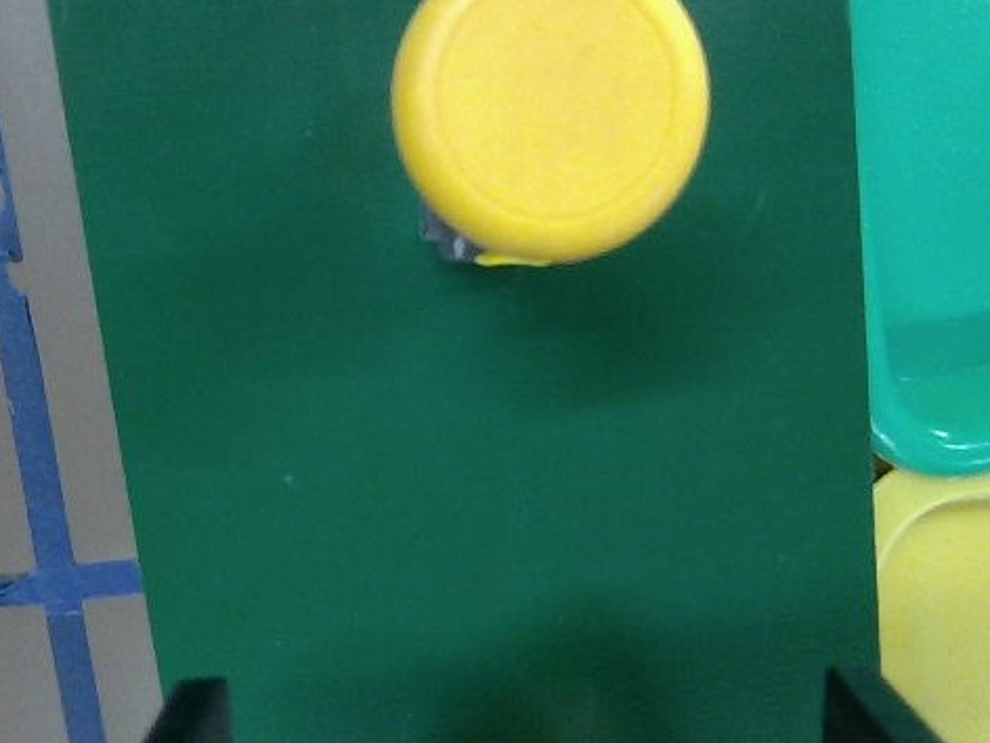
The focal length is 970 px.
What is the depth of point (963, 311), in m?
0.262
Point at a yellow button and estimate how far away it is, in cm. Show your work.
Pixel: (550, 72)
Opposite edges: (393, 98), (707, 98)
Size in pixels = 707 - 393 = 314 px
Actual size ~ 4.3 cm
Distance = focal length * actual size / size in pixels = 970 * 4.3 / 314 = 13.3 cm
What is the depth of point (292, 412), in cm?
19.0
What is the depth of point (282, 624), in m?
0.196
